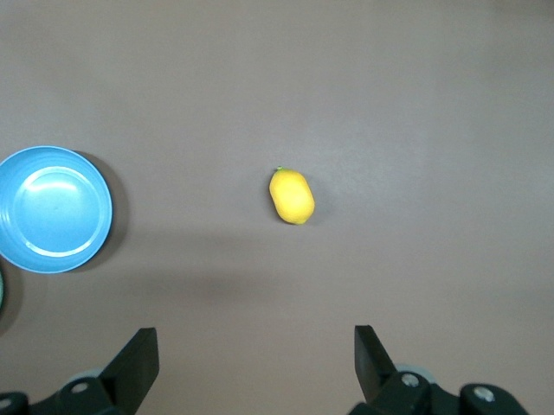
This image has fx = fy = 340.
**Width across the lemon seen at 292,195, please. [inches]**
2.4 in

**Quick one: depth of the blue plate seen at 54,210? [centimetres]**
53.5 cm

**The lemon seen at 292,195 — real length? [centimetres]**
9.6 cm

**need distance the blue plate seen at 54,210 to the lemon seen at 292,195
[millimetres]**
383 mm

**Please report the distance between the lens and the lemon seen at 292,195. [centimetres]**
49.4 cm

